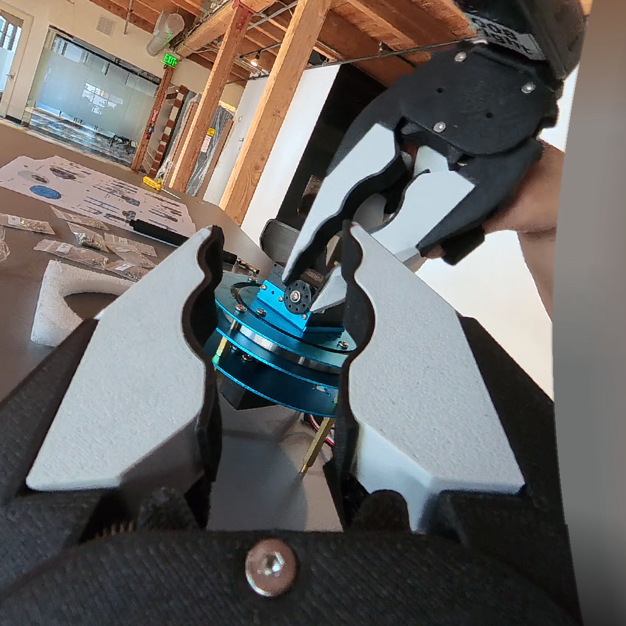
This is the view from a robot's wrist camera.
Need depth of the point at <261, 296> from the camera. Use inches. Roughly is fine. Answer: Approximately 10 in
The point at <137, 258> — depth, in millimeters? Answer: Approximately 475 mm
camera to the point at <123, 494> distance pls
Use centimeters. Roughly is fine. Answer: Approximately 7 cm
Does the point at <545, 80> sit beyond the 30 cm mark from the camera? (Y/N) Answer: N
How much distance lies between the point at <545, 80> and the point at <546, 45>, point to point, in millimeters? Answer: Approximately 27 mm
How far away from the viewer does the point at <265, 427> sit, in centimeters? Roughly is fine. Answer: Approximately 29 cm
